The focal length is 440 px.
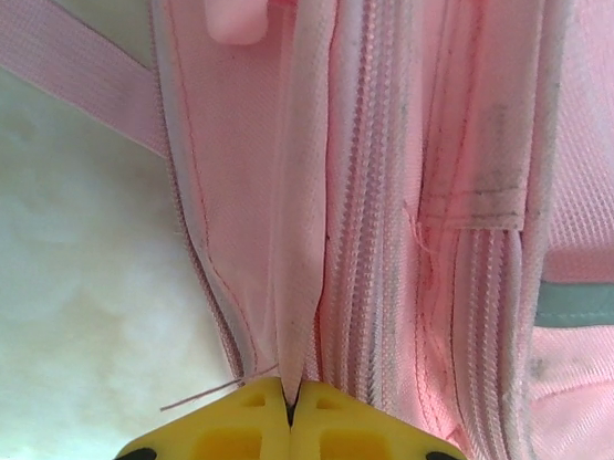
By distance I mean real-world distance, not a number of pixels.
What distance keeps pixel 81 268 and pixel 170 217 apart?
0.118ft

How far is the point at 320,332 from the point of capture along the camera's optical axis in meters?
0.085

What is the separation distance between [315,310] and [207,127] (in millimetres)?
86

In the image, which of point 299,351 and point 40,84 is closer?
point 299,351

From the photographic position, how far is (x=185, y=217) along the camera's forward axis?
15.5cm

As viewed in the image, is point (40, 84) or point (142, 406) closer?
point (40, 84)

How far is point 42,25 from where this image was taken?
0.136m

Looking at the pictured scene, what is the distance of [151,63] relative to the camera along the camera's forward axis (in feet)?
0.506

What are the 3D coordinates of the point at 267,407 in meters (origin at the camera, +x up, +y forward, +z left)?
(-0.032, 0.076, 0.007)

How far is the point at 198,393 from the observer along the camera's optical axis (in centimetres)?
17.0

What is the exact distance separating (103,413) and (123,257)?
0.057 metres

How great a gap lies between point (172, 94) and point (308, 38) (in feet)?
0.283

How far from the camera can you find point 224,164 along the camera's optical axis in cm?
14.5

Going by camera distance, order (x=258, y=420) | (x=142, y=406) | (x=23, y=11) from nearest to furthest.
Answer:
(x=258, y=420) < (x=23, y=11) < (x=142, y=406)

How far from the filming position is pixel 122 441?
0.505ft

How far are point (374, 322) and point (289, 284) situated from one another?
1.8cm

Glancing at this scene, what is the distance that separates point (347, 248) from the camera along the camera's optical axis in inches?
3.21

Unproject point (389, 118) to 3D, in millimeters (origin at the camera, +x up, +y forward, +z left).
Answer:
(20, 79, -15)

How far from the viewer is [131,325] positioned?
0.508ft

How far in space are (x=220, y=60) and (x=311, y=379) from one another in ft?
0.338

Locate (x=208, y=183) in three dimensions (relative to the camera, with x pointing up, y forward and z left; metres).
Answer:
(0.016, 0.149, 0.034)

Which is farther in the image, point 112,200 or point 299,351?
point 112,200

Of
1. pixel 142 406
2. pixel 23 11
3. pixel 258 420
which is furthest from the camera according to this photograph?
pixel 142 406
